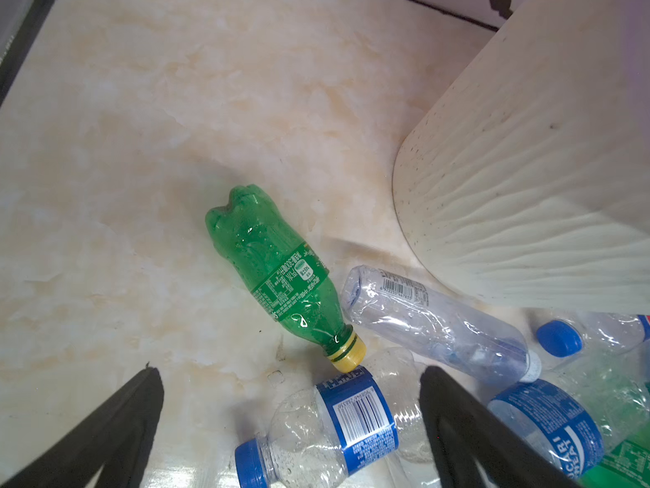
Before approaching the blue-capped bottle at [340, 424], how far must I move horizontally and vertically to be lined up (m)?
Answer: right: 0.038m, down: 0.114m
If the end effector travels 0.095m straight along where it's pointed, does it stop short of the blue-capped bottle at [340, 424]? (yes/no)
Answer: no
